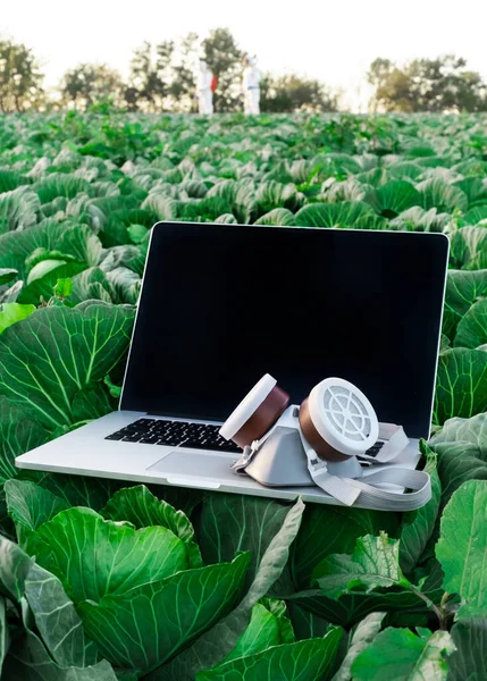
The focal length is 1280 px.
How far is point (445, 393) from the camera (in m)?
1.455
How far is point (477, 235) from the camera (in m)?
2.004
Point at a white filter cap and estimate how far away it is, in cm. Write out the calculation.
Position in the image: (343, 417)
Edge pixels: (319, 383), (367, 448)
Size in pixels = sqrt((367 - 319)^2 + (448 - 383)^2) = 81 px
Actual size ≈ 7.2 cm
Distance from the camera = focal length * actual size / size in pixels = 1280 * 7.2 / 81 = 113.8 cm
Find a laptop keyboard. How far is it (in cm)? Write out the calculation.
Position in the image: (189, 437)
Edge pixels: (109, 435), (377, 453)
Size in pixels = sqrt((377 - 109)^2 + (453 - 435)^2) = 269 px
Actual size ≈ 28.1 cm
Distance from the camera = focal length * actual size / size in pixels = 1280 * 28.1 / 269 = 133.7 cm
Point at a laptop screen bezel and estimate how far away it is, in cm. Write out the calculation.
Position in the image: (276, 230)
Edge pixels: (140, 294), (444, 285)
Size in pixels = sqrt((444 - 140)^2 + (294 - 285)^2) = 304 px
Actual size ≈ 35.9 cm
Distance from the camera = focal length * actual size / size in pixels = 1280 * 35.9 / 304 = 151.2 cm
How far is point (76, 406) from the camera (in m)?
1.451
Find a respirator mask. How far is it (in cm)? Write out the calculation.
Position in the image: (325, 446)
Edge pixels: (234, 412), (429, 485)
Size in pixels = sqrt((429 - 234)^2 + (485 - 412)^2) = 208 px
Actual size ≈ 18.6 cm
Distance from the camera = focal length * actual size / size in pixels = 1280 * 18.6 / 208 = 114.5 cm
